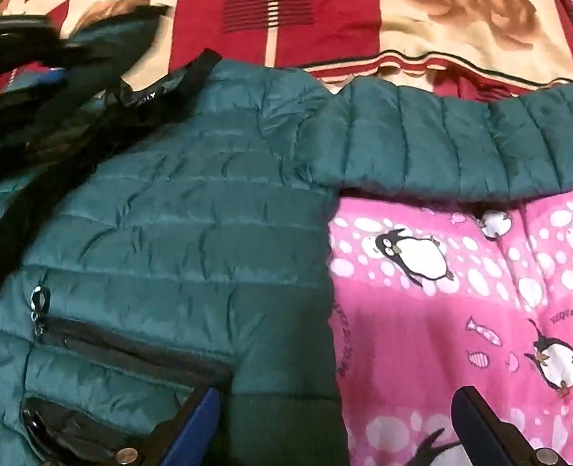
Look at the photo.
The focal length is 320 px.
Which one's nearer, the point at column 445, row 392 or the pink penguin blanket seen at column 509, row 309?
The point at column 445, row 392

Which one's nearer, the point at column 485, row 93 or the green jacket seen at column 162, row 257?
The green jacket seen at column 162, row 257

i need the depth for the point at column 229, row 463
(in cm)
8.9cm

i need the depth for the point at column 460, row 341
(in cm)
14.7cm

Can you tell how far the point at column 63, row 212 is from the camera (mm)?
192mm

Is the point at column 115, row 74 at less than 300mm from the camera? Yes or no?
Yes

